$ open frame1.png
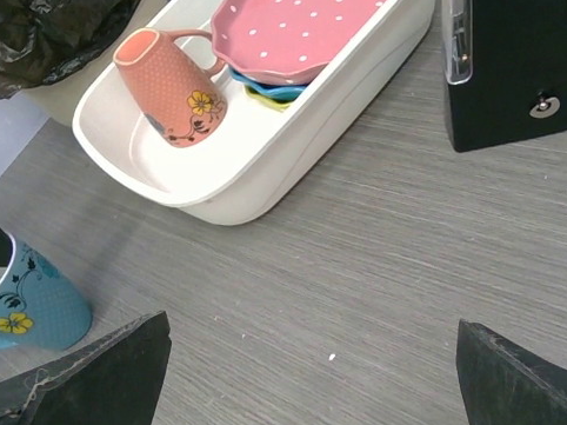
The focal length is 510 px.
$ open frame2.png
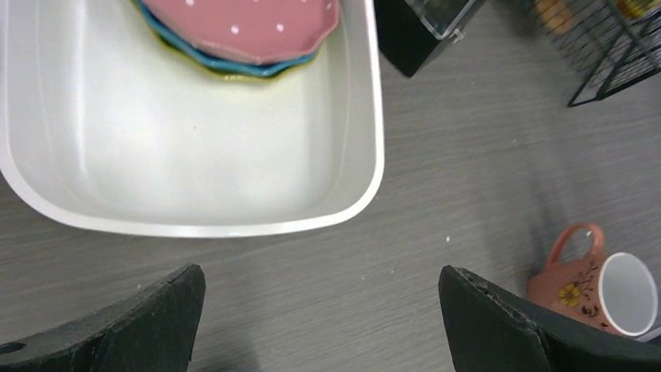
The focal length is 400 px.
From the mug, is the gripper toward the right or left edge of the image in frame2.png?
left
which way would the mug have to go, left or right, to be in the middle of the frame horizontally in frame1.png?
right
